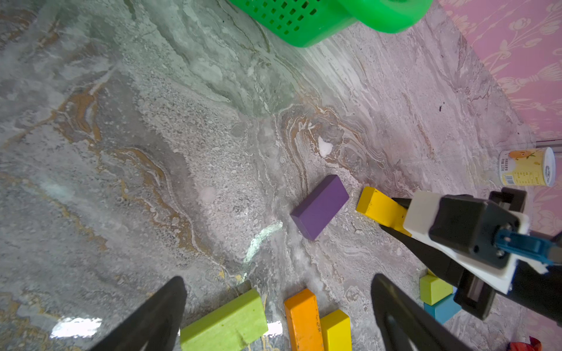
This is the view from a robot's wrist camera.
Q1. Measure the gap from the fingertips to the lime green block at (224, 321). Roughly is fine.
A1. The lime green block at (224, 321) is 8 cm away.

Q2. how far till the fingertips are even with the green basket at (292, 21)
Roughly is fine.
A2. Roughly 13 cm ahead of the tips.

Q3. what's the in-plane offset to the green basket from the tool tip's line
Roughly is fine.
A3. Jog 1 cm right and 12 cm up.

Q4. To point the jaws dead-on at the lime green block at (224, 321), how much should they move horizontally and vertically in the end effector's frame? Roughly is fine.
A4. The sideways and vertical offset from the gripper's axis to the lime green block at (224, 321) is 4 cm left and 7 cm down.

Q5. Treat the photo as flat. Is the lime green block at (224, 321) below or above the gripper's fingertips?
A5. In the photo, the lime green block at (224, 321) is below the gripper's fingertips.

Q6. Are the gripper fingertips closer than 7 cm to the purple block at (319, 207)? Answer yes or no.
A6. No

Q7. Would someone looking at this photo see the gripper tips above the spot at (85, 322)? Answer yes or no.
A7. Yes.

